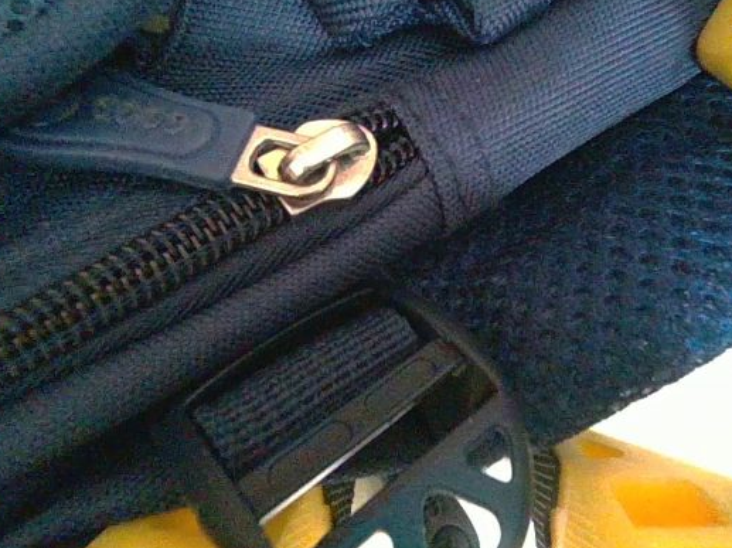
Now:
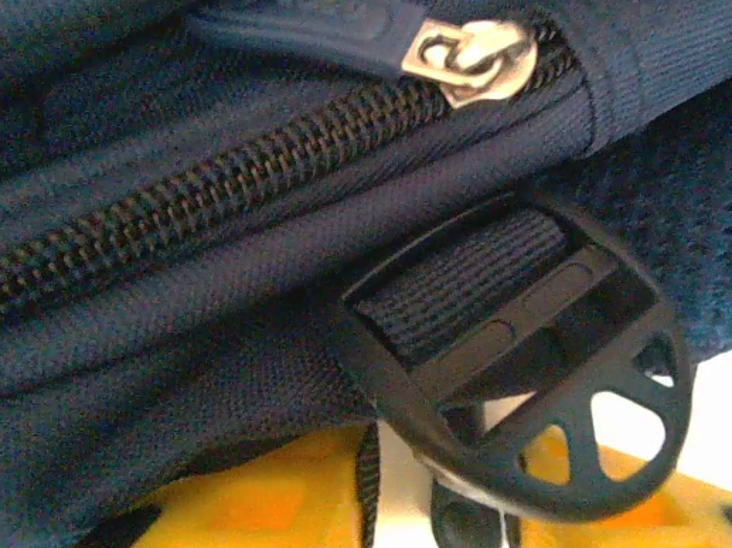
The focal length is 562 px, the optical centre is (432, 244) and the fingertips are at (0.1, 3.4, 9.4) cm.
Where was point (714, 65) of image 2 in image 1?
[561, 137]
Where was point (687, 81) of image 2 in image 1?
[536, 155]
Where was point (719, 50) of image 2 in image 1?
[565, 122]
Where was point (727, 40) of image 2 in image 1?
[571, 112]
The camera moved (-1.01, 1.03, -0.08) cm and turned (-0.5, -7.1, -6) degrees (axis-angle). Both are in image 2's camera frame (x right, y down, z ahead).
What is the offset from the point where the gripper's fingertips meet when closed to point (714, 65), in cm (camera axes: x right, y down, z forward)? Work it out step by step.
Same point in image 1: (561, 137)
Lens distortion: small
With the camera's turn undone = (561, 137) rotated by (0.5, 7.1, 6) degrees = (648, 146)
Disparity in y = 146 - 65 = 81 px
Pixels from centre = 146 - 244 = -98 px
Depth = (focal length * move down - pixels from centre * move ahead) / disparity = (562 * 1.03 - (-98) * (-0.08)) / 81 = (578.86 - 7.84) / 81 = 571.02 / 81 = 7.0 cm
Right of the camera = (x - centre x) * depth / focal length = (714 - 432) * 7.0 / 562 = 3.5 cm
Down from the camera = (y - centre y) * depth / focal length = (65 - 244) * 7.0 / 562 = -2.2 cm
From the fingertips = (right, down, depth) - fingertips = (3.5, -2.2, 7.0) - (0.1, 3.4, 9.4) = (3.4, -5.6, -2.4) cm
Between the fingers? no
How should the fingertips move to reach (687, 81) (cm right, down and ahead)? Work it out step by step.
Same point in image 1: (536, 155)
Lens distortion: small
With the camera's turn undone = (536, 155) rotated by (0.5, 7.1, 6) degrees = (620, 162)
Disparity in y = 162 - 81 = 81 px
Pixels from centre = 162 - 244 = -82 px
Depth = (focal length * move down - pixels from centre * move ahead) / disparity = (562 * 1.03 - (-82) * (-0.08)) / 81 = (578.86 - 6.56) / 81 = 572.3 / 81 = 7.1 cm
Right of the camera = (x - centre x) * depth / focal length = (687 - 432) * 7.1 / 562 = 3.2 cm
Down from the camera = (y - centre y) * depth / focal length = (81 - 244) * 7.1 / 562 = -2.1 cm
From the fingertips = (right, down, depth) - fingertips = (3.2, -2.1, 7.1) - (0.1, 3.4, 9.4) = (3.1, -5.5, -2.3) cm
Between the fingers? no
